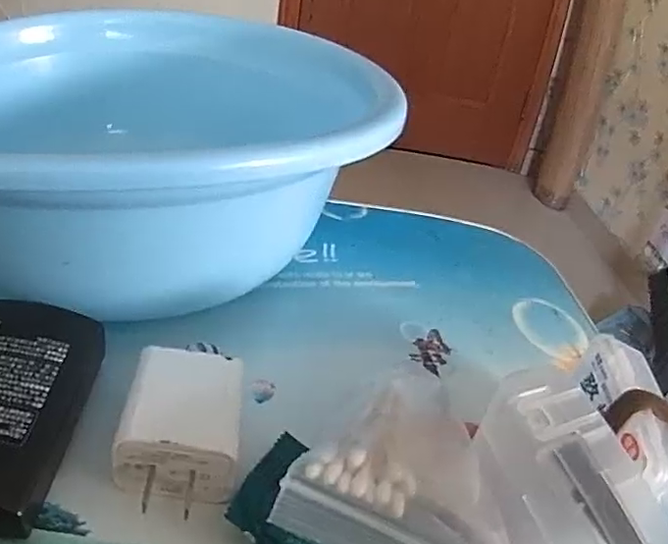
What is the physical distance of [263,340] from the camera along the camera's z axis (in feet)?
0.82

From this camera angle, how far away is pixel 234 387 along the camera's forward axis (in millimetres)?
189

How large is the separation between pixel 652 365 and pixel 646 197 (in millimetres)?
534

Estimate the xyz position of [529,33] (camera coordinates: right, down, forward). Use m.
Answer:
(0.647, -0.755, 1.728)

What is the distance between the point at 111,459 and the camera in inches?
7.13

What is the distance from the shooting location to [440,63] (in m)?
1.74

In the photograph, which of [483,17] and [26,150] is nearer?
[26,150]

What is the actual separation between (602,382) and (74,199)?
19.5cm

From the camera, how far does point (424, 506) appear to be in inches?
6.08

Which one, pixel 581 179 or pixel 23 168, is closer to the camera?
pixel 23 168

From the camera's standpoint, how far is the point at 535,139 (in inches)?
76.51

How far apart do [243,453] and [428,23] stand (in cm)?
169.7

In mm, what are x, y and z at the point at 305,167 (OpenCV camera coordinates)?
(-8, -32, 183)

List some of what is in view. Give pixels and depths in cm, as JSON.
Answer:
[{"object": "blue basin", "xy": [121, 161], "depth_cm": 15.4}, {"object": "charger", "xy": [179, 421], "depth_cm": 17.1}]

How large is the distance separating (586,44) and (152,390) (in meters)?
1.86

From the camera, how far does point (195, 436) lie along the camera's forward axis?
0.550 ft

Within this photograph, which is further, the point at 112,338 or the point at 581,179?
the point at 581,179

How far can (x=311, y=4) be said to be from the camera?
1.56m
